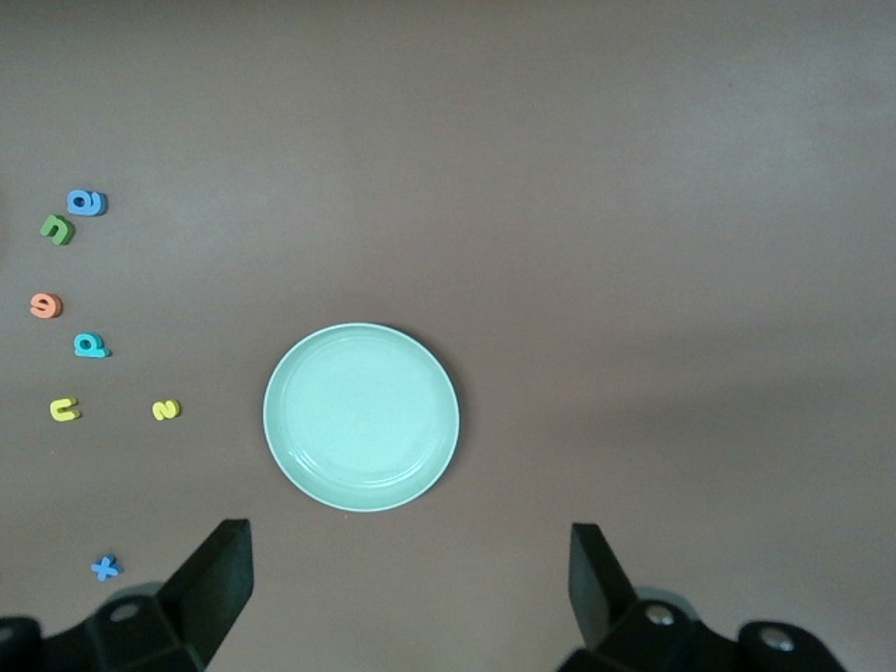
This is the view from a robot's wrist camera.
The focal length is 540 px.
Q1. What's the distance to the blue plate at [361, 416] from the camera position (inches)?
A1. Its depth is about 22.4 inches.

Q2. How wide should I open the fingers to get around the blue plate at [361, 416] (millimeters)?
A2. Best guess: 199 millimeters.

